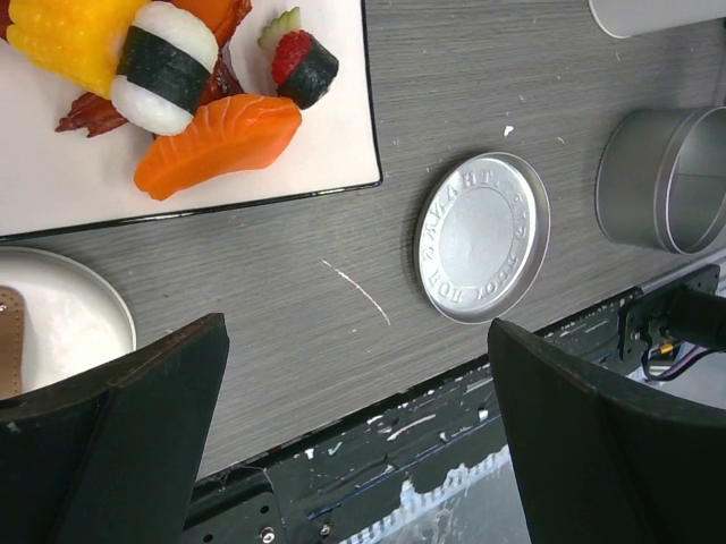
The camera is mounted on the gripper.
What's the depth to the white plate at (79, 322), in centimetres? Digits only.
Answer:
21.6
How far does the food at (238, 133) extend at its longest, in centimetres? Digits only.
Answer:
7.9
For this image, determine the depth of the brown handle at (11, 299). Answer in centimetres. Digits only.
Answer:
19.8
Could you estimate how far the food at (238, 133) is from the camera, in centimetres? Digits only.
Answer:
20.3
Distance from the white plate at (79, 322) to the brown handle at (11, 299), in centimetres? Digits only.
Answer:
2.9
